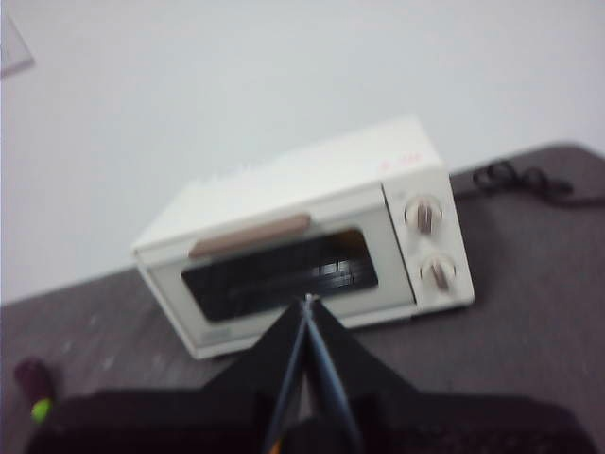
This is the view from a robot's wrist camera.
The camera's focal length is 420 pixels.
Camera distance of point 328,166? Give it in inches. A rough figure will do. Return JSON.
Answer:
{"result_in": 20}
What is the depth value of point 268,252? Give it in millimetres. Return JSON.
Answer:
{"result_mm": 479}
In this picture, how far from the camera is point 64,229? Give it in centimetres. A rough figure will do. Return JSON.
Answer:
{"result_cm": 95}
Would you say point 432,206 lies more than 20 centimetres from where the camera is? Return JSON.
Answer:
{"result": true}
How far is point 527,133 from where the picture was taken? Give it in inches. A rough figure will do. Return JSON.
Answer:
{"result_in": 34}
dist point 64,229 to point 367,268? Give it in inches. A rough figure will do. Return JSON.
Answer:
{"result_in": 30}
